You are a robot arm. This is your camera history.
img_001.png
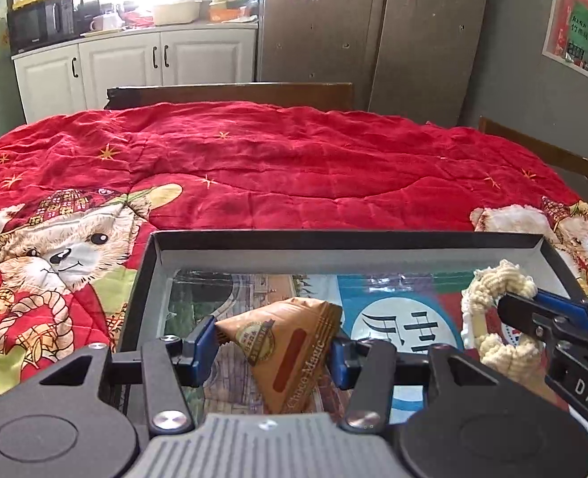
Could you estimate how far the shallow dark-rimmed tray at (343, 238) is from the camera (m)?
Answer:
0.209 metres
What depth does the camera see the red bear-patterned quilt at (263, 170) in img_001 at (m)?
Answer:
0.321 metres
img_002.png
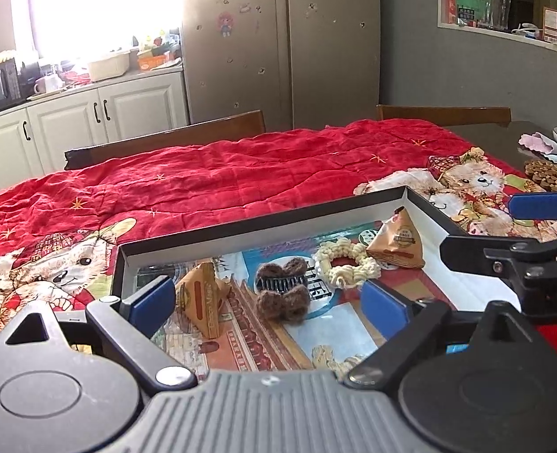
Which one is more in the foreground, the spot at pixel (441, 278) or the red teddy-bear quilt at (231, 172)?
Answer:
The spot at pixel (441, 278)
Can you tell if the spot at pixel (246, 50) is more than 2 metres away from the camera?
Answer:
No
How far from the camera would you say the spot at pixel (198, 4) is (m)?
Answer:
1.052 metres
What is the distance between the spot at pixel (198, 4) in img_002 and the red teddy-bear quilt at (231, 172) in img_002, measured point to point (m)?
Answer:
1.005 metres
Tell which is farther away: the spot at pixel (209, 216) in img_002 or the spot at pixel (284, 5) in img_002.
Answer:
The spot at pixel (284, 5) in img_002
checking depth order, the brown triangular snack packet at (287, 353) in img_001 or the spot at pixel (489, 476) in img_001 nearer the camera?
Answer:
The spot at pixel (489, 476) in img_001
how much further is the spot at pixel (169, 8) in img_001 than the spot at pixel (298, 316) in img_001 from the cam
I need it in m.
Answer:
1.110 metres
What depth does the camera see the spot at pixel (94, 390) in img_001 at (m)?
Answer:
0.061 metres
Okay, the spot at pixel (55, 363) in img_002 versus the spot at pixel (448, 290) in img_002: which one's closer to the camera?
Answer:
The spot at pixel (55, 363) in img_002
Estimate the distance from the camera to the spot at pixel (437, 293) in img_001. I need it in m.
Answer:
0.215 metres
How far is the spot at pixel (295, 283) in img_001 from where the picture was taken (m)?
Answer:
0.208 metres
